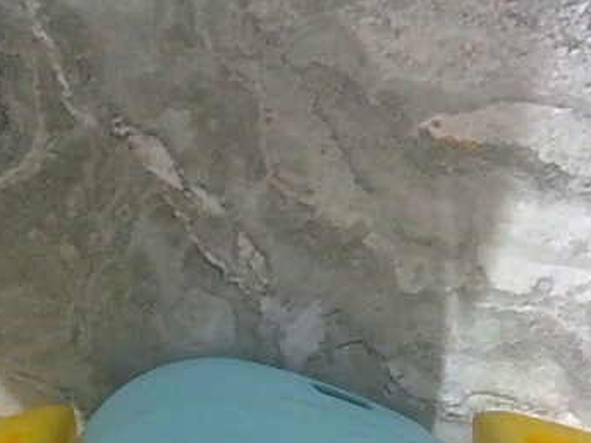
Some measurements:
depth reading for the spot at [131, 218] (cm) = 8.5
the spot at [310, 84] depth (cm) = 8.2
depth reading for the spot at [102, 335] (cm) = 9.1
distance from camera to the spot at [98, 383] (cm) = 9.4
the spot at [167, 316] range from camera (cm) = 9.1
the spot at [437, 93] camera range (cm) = 8.4
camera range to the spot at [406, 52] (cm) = 8.2
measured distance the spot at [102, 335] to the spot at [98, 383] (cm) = 0.8
